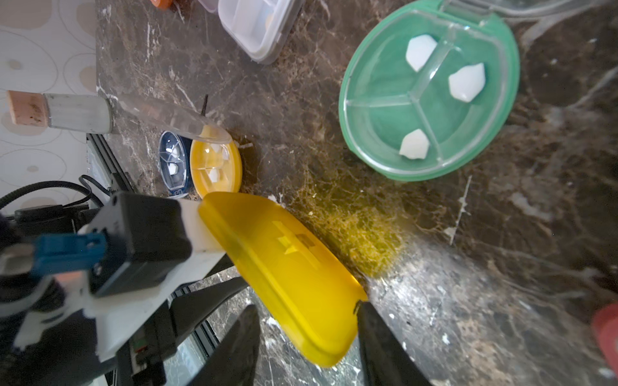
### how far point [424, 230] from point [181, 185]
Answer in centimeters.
24.6cm

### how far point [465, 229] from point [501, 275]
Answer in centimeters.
2.4cm

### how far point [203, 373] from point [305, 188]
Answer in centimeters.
12.0cm

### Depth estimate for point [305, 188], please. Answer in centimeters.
16.6cm

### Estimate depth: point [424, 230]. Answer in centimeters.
12.2cm

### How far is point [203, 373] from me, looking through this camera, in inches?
2.4in

